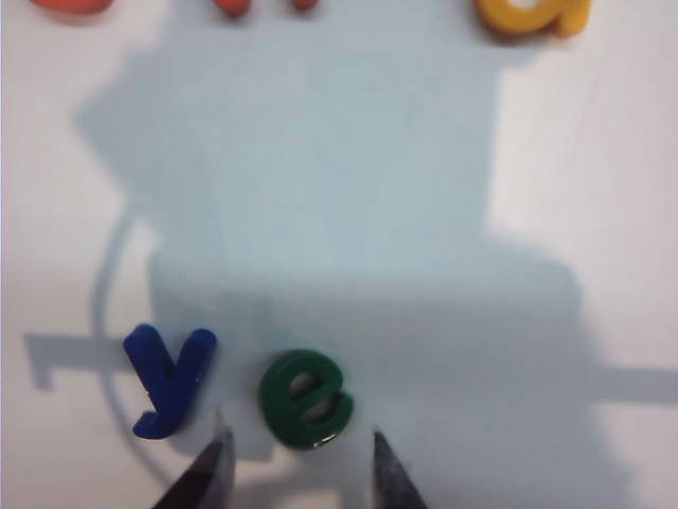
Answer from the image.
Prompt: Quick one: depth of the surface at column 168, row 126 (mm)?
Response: 112 millimeters.

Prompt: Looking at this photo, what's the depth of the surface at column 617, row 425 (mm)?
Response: 125 millimeters.

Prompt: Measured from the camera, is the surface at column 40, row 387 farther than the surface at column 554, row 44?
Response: Yes.

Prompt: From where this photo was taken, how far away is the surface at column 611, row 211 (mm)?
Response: 109 millimeters.

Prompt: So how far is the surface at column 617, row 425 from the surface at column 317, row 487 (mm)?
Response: 83 millimeters.

